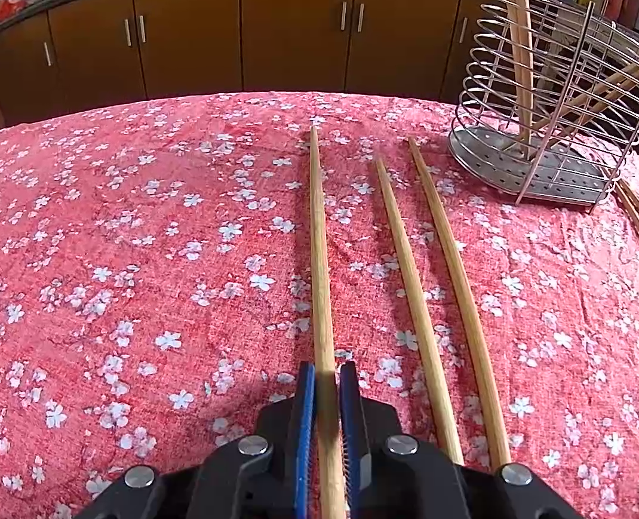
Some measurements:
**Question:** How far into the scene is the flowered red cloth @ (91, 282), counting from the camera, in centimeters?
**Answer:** 15.0

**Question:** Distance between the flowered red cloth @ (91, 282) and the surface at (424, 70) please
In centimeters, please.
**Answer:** 137.1

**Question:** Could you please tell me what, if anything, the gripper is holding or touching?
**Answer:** The gripper has a wooden stick, which looks like a chopstick, between its jaws.

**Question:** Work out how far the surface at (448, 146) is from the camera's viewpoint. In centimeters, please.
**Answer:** 25.0

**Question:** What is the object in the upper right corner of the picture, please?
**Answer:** A round metal wire basket

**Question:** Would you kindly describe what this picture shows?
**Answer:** A black and blue gripper is over a table covered in a red floral cloth, with long wooden sticks lying on it, a wire basket at the upper right and brown cabinets behind.

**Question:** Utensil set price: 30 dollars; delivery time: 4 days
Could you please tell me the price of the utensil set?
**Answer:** 30 dollars

